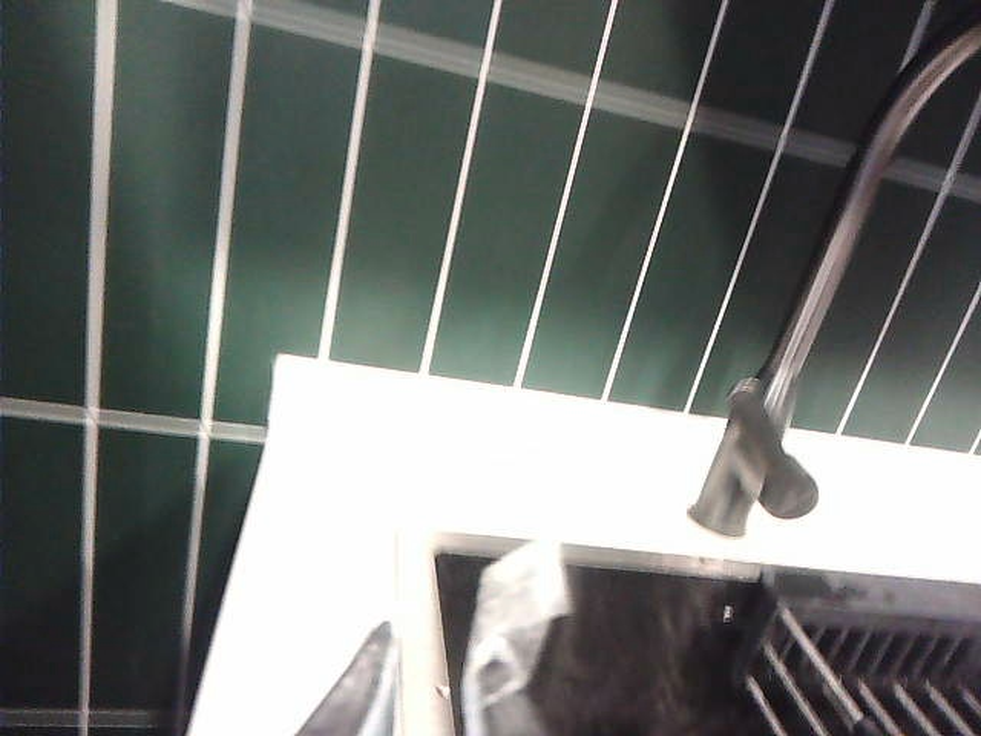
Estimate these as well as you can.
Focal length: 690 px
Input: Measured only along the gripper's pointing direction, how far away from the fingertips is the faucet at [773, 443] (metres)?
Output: 0.307
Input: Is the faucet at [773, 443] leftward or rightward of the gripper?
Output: right
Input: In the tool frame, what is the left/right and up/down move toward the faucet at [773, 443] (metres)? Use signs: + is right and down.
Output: 0.180, 0.180
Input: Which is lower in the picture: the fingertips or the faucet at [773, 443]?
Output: the fingertips
